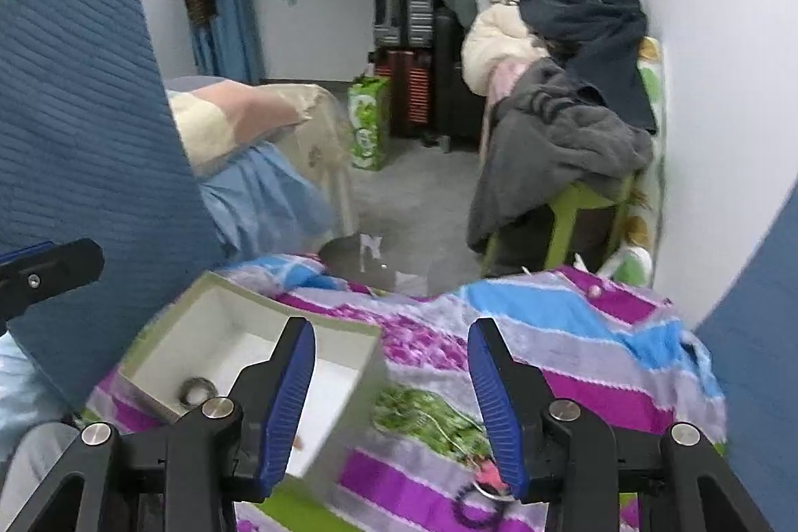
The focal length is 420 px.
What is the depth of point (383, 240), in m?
1.405
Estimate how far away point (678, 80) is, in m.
0.802
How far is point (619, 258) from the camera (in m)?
0.735
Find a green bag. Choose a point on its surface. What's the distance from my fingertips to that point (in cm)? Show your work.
Where the fingertips would meet: pixel (389, 335), depth ≈ 12.9 cm
Green bag: pixel (369, 122), depth ≈ 163.1 cm
Ahead = object depth - fingertip depth = 163.1 - 12.9 = 150.2 cm
Right of the fingertips ≈ -6.4 cm
Down from the fingertips ≈ -41.6 cm
Straight-line distance = sqrt(ahead^2 + right^2 + down^2) = sqrt(150.2^2 + (-6.4)^2 + (-41.6)^2) = 156.0 cm
